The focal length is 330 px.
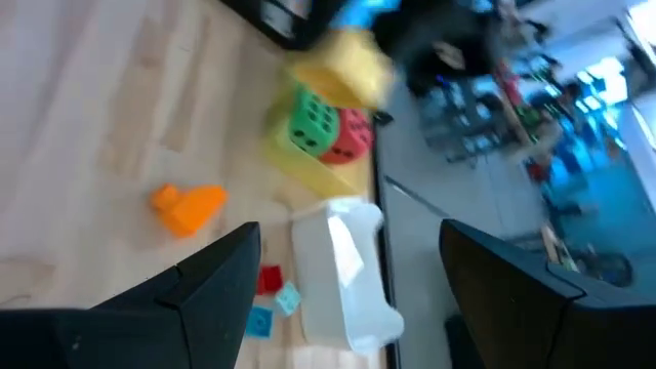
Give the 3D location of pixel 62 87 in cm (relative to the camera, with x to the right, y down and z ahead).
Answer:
(-25.2, -9.1, 31.5)

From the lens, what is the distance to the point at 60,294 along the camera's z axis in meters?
0.271

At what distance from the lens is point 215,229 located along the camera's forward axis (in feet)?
1.302

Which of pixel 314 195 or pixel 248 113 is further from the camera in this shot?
pixel 314 195

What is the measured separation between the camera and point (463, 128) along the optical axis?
3.662 m

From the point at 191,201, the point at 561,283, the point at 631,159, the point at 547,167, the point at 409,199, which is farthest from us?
the point at 547,167

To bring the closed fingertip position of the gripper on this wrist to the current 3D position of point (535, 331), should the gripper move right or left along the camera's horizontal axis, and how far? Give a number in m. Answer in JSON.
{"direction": "right", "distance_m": 0.031}

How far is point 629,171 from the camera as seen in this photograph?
337.1 centimetres

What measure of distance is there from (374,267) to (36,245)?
16.47 inches

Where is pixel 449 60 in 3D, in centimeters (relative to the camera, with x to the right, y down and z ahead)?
(8.4, -8.4, 22.7)

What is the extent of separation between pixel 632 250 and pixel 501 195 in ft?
4.318

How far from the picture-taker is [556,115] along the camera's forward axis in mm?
3685

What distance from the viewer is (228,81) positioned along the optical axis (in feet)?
1.577

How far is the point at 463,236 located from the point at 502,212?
179.23 inches

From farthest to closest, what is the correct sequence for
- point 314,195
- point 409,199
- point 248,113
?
point 409,199, point 314,195, point 248,113

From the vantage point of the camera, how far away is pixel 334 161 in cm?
56.7

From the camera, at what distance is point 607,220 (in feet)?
11.348

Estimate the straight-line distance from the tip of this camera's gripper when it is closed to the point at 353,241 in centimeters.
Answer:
45.4

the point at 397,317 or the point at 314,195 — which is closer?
the point at 397,317

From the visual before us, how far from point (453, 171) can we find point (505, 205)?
2.698 ft

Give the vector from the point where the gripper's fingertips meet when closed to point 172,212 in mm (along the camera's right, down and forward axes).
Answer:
(-164, 11, 223)

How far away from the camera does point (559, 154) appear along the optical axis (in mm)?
3735

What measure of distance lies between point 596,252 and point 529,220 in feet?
2.232

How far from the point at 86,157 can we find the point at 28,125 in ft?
0.159

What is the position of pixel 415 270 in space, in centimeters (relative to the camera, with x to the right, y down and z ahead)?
(68.8, 67.2, 258.5)

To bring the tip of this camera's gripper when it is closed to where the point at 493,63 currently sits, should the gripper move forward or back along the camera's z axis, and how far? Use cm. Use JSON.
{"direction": "forward", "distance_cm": 10.5}

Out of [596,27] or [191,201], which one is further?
[596,27]
